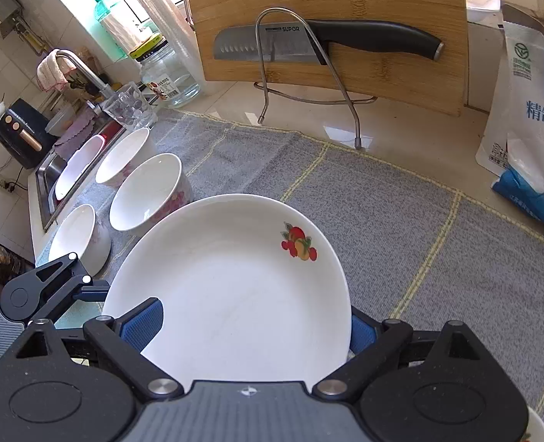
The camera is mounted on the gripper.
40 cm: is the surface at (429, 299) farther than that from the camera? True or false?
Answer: False
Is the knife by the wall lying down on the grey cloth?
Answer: No, it is up against the wooden board on the wall.
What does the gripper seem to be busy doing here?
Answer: Handling a plate
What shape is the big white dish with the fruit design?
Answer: Round
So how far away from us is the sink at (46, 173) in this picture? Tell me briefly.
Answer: 87.8 cm or so.
